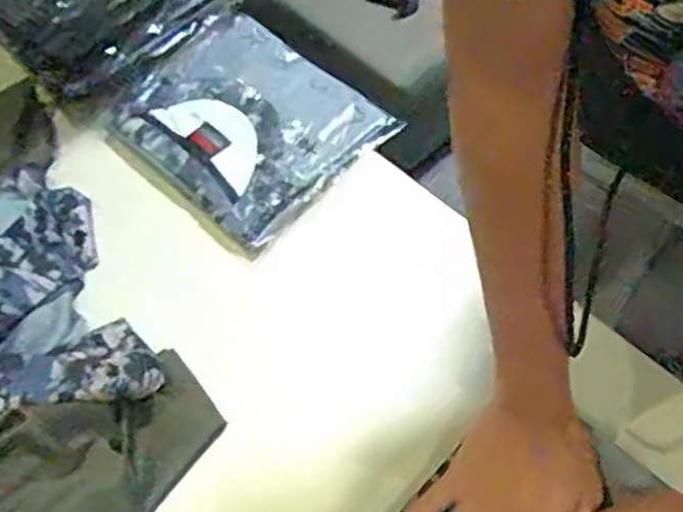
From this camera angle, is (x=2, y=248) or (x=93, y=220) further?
(x=93, y=220)

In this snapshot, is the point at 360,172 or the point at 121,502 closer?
the point at 121,502

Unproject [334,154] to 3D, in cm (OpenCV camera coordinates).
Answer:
(-0.6, -9.7, 72.7)

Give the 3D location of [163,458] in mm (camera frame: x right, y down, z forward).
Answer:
(-135, 156, 611)

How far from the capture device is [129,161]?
0.758m

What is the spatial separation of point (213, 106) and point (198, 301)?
199 mm

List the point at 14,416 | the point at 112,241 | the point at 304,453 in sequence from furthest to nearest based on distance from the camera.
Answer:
1. the point at 112,241
2. the point at 304,453
3. the point at 14,416

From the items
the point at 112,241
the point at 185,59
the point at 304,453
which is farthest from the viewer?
the point at 185,59

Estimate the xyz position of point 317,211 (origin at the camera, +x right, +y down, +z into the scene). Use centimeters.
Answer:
(-2.2, -4.5, 75.9)

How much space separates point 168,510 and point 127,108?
0.395 metres

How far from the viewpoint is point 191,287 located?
2.377 ft

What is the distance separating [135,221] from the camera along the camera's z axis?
75.7 cm

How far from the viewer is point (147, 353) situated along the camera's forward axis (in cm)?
64.4

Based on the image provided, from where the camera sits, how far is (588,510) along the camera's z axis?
527mm

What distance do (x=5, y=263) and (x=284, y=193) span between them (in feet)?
0.791

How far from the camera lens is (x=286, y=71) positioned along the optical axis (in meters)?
0.790

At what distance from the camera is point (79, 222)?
0.737m

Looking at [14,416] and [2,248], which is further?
[2,248]

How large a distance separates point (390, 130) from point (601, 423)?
338 millimetres

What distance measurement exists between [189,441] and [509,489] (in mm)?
253

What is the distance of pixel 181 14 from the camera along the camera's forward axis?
0.812 meters

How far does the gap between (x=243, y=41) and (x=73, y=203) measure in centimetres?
24.3

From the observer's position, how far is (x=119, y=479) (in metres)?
0.590
